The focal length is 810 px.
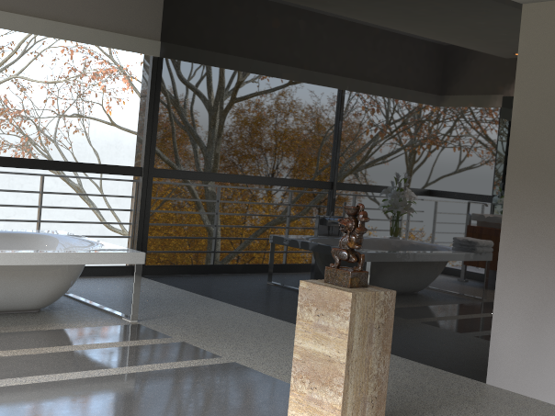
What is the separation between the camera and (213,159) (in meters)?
7.21

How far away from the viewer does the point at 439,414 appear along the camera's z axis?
431cm

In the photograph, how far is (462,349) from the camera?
5.21 metres

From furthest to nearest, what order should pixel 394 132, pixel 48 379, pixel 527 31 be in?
pixel 394 132 → pixel 527 31 → pixel 48 379

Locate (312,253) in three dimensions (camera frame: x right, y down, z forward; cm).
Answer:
(27, 35, 624)

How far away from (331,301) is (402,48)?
2.62 metres

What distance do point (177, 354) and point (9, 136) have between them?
462cm

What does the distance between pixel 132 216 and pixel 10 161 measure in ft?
16.5

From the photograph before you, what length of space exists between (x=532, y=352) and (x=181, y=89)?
4148 mm

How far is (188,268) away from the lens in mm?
7435

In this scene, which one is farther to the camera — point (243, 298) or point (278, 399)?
point (243, 298)

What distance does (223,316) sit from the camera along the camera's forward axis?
6399mm

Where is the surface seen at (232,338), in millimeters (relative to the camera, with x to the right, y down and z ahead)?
(-309, 898, 5636)

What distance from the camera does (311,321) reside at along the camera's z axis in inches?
145

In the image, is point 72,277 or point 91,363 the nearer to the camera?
point 91,363

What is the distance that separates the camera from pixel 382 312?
3655 mm

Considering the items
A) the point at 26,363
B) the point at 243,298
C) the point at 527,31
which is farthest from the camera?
the point at 243,298

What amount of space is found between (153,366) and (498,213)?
7.43ft

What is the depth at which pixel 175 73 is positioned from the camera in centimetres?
771

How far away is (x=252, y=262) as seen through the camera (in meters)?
6.77

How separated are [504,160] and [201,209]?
122 inches

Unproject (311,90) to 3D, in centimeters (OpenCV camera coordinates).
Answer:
(26, -91, 631)
